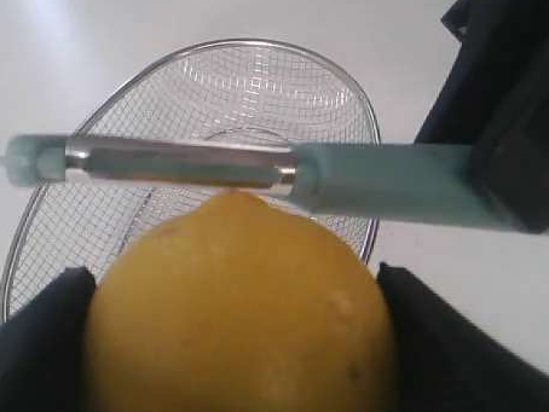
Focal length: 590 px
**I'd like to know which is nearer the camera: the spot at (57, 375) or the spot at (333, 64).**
the spot at (57, 375)

